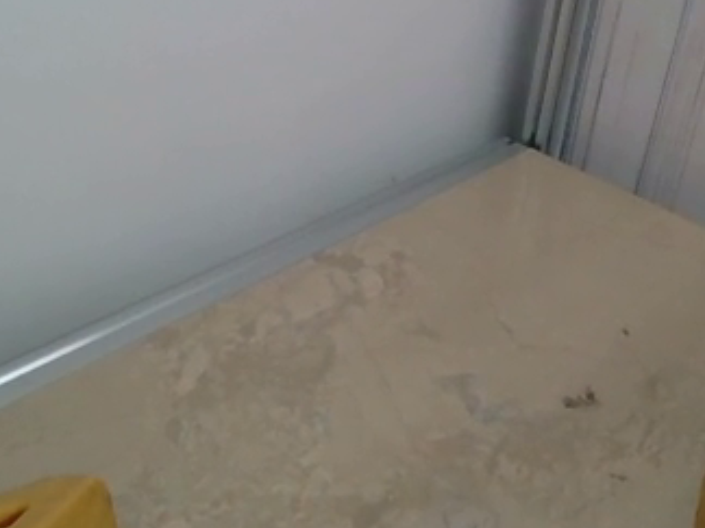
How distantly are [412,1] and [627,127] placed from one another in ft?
0.970

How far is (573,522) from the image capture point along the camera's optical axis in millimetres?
547

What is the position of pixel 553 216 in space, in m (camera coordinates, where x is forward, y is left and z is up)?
(0.856, -0.206, 0.049)

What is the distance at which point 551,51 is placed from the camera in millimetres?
975

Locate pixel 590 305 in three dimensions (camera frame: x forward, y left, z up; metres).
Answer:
(0.737, -0.208, -0.036)

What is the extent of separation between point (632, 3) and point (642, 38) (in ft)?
0.130

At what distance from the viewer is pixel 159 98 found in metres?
0.696

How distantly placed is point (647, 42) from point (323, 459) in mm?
596

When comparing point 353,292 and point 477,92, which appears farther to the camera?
point 477,92

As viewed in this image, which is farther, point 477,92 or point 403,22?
point 477,92

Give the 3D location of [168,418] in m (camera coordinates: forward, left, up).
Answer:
(0.601, 0.126, -0.105)

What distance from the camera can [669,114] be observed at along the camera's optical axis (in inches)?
35.82

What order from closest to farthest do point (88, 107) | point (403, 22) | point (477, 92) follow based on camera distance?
point (88, 107) → point (403, 22) → point (477, 92)

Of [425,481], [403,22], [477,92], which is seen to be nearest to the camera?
[425,481]

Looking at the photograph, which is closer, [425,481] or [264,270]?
[425,481]

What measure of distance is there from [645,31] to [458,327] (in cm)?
42.9

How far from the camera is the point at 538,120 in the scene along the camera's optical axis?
1.028 metres

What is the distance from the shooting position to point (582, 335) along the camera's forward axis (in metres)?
0.701

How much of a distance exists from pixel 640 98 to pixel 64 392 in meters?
0.671

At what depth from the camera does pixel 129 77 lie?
665 mm

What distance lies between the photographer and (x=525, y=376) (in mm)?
657

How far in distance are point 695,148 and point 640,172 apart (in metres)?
0.075

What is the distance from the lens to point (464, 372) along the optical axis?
25.80 inches
